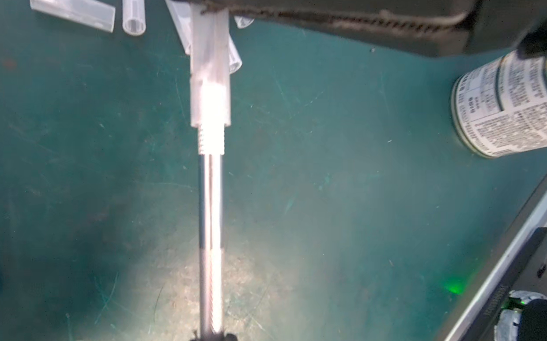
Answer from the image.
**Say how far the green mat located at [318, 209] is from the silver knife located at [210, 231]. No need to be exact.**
13 centimeters.

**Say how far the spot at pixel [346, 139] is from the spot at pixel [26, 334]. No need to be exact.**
21 centimeters.

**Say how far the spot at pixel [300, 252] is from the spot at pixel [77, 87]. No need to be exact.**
16 centimeters.

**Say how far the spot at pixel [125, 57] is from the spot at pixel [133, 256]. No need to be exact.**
10 centimeters.

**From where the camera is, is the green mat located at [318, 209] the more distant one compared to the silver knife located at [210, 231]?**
Yes.

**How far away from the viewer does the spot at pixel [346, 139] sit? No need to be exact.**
22 centimeters.

